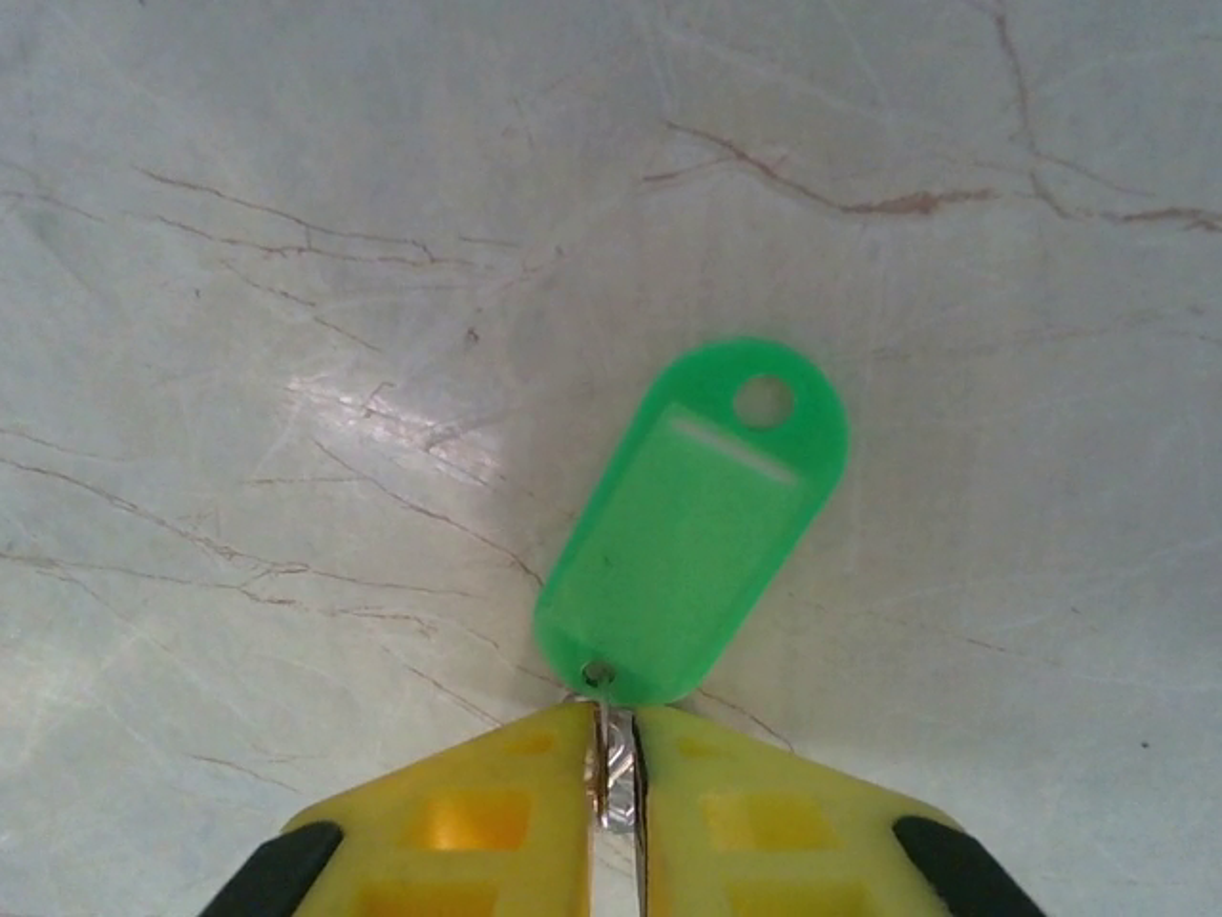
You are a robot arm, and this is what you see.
### To pick up the green plastic key tag, how wide is it across (centimeters)?
about 2.2cm

